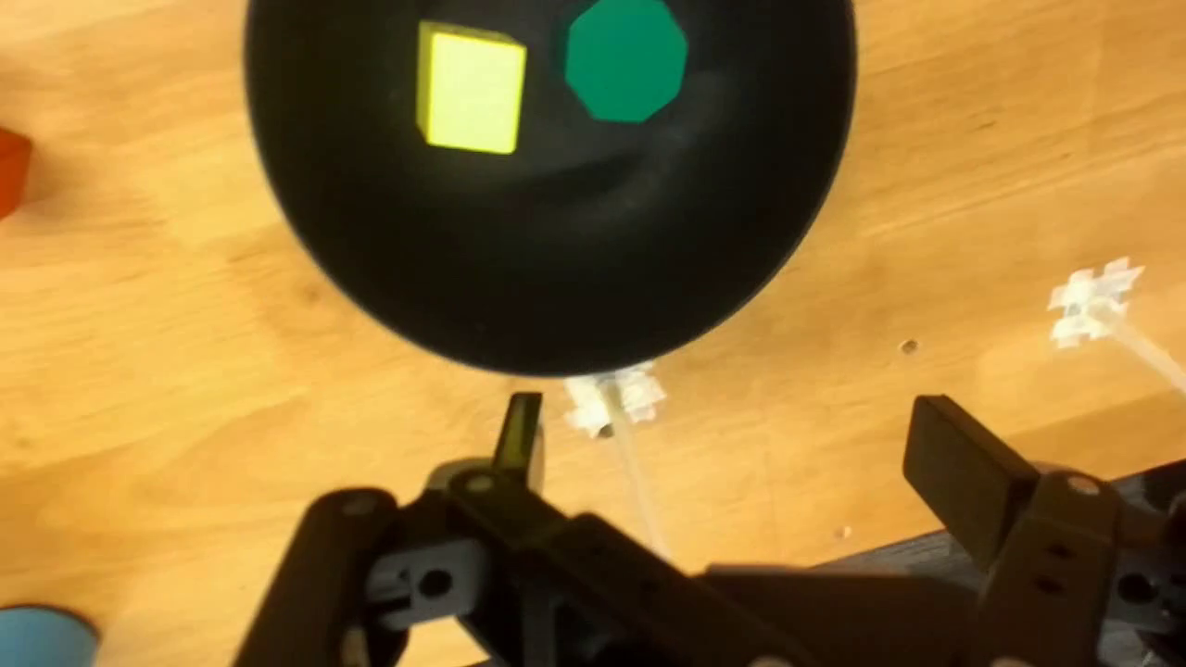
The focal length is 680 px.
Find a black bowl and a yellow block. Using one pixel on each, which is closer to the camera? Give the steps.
Black bowl: pixel (553, 257), depth ≈ 26.5 cm
Yellow block: pixel (471, 66), depth ≈ 21.1 cm
Depths: 21.1 < 26.5
Answer: yellow block
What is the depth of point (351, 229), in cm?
21.6
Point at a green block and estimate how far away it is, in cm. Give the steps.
Position in the image: (627, 43)
Opposite edges: (563, 61), (686, 61)
Size in the image = 686 - 563 = 123 px
Physical size ≈ 3.9 cm
Depth = focal length * physical size / size in the image = 680 * 3.9 / 123 = 21.6 cm
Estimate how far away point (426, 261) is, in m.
0.241
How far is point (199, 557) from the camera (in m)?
0.339
